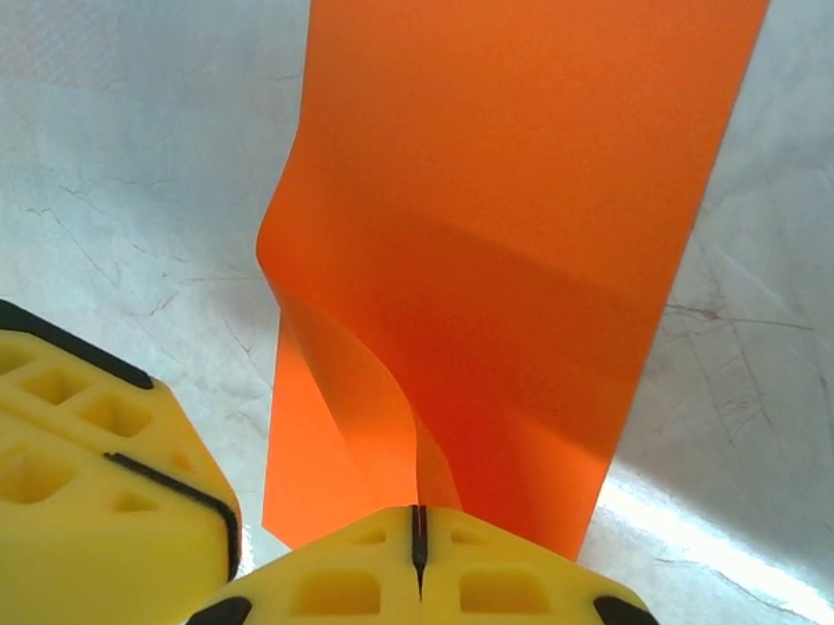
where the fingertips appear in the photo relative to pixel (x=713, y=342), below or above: below
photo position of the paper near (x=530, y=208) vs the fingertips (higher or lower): higher
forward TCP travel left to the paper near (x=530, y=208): 0.04 m
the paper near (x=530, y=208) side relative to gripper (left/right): right
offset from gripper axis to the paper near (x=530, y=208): 0.02 m right and 0.05 m up
